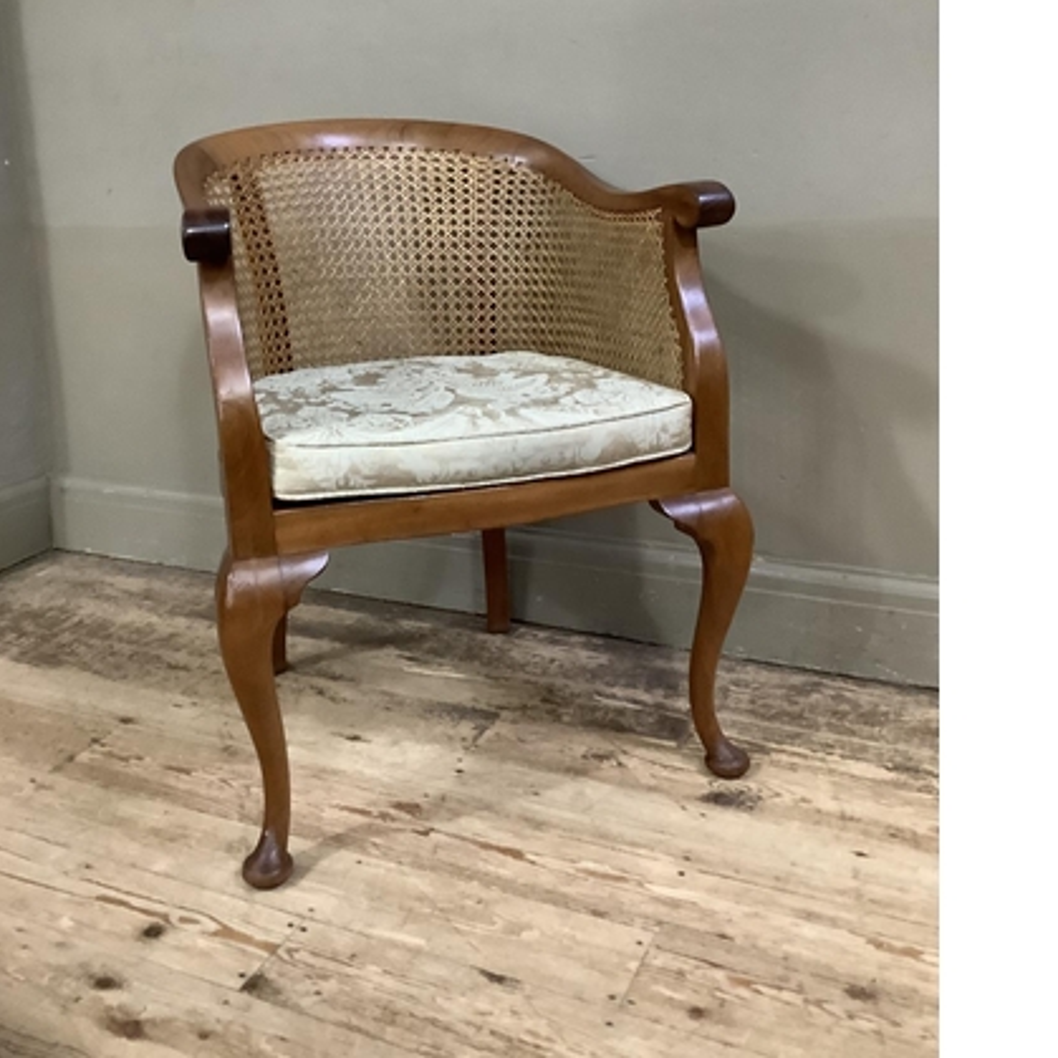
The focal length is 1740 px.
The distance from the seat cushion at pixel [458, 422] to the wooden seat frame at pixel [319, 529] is 0.6 ft.
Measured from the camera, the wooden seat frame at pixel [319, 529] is 5.7 ft away.
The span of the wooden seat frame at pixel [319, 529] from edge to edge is 1.8 ft.
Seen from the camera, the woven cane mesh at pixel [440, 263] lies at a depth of 7.1 ft.
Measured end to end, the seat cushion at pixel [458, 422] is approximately 1.4 ft.
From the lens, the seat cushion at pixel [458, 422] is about 5.8 ft away.
